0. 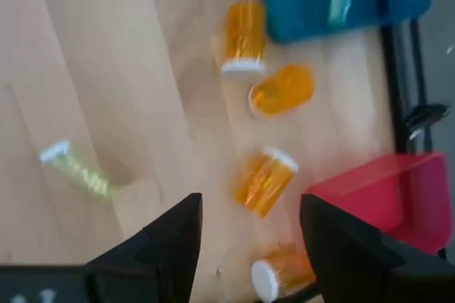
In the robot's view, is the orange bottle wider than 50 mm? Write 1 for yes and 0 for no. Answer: 0
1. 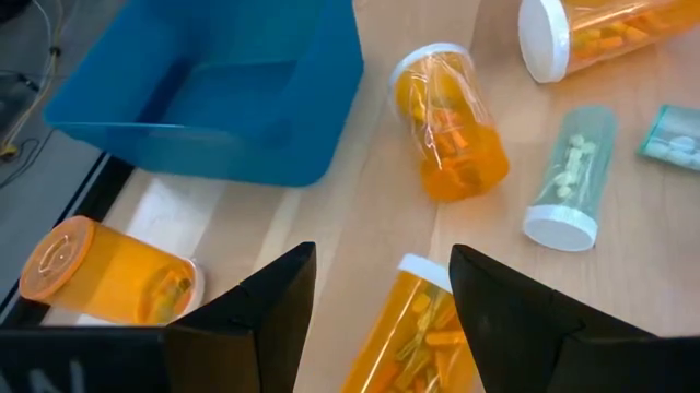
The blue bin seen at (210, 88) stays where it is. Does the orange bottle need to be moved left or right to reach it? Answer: left
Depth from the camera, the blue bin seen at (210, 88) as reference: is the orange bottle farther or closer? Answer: closer
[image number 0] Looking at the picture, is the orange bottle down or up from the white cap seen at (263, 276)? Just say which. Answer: up
